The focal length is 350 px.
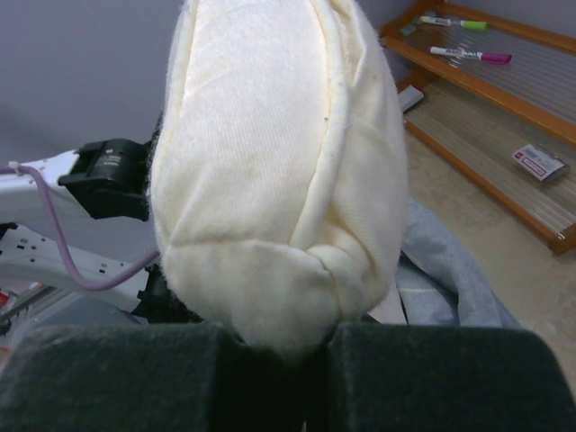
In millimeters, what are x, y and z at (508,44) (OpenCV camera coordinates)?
(335, -274, 543)

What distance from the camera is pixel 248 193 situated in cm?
7.3

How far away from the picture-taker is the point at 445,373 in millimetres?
31

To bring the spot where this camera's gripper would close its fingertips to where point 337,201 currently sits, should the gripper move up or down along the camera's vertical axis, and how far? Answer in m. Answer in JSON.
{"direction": "up", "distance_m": 0.020}

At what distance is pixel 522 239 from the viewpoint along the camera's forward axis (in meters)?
0.508

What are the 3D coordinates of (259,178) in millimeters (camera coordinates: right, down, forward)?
(-7, -9, 74)

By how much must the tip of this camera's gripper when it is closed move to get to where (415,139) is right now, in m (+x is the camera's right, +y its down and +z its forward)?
(0.249, -0.183, 0.571)

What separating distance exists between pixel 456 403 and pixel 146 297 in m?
0.572

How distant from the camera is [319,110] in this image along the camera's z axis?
8.3cm

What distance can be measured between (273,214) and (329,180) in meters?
0.015

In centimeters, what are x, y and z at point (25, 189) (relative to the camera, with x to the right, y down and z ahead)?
(-28.5, -3.3, 37.0)

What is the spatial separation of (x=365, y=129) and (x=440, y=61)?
0.596 meters

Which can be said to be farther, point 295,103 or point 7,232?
point 7,232

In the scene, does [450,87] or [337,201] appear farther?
[450,87]

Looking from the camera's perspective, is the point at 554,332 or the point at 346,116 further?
the point at 554,332

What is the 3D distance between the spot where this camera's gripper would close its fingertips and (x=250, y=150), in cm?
8.0

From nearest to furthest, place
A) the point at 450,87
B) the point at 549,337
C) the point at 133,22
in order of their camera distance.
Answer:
the point at 549,337
the point at 133,22
the point at 450,87

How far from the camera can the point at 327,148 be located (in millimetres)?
79

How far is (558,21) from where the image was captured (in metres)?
0.494

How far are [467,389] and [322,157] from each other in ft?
0.185

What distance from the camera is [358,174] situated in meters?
0.083

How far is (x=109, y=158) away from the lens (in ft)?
1.188

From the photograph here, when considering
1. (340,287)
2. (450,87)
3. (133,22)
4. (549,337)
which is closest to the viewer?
(340,287)

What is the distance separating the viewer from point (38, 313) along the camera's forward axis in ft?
2.986

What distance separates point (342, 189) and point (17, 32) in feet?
2.325

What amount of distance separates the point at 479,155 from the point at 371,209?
64.3 centimetres

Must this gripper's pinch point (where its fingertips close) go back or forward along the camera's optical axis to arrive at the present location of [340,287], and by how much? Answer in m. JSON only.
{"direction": "back", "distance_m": 0.078}
